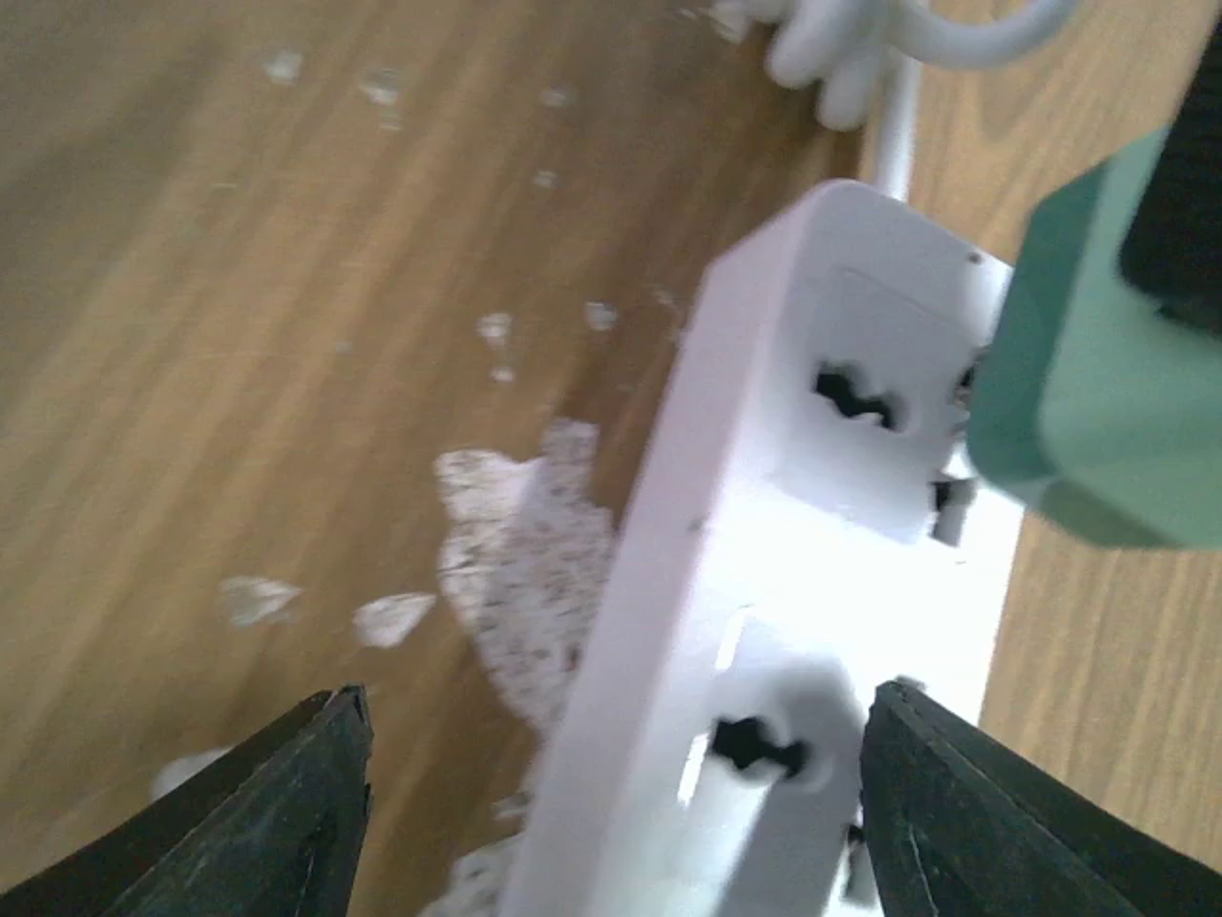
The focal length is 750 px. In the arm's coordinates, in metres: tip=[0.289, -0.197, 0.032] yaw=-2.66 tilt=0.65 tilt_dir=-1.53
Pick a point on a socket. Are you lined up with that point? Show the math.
Socket: pixel (783, 581)
Going straight down, the gripper lands at: (614, 735)
Error right in the image: about 0.021 m
Error up in the image: about 0.018 m
Image right, in the arm's axes = (cos(yaw), sin(yaw)) = (cos(-2.66), sin(-2.66)) = (-0.886, -0.463)
Image up, in the arm's axes = (-sin(yaw), cos(yaw)) = (0.463, -0.886)
Move = error right * image right + error up * image up = 0.021 * (-0.886, -0.463) + 0.018 * (0.463, -0.886) = (-0.010, -0.026) m
Goal = tip + move = (0.289, -0.197) + (-0.010, -0.026) = (0.279, -0.223) m
Length of the move = sqrt((-0.010)^2 + (-0.026)^2) = 0.028 m
Lined up (within 0.02 m)? 0.028 >= 0.02, so no
